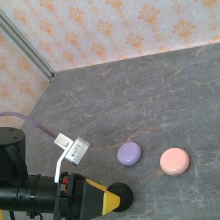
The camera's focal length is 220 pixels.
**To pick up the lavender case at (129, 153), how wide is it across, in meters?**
0.05

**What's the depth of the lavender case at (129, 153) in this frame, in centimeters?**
43

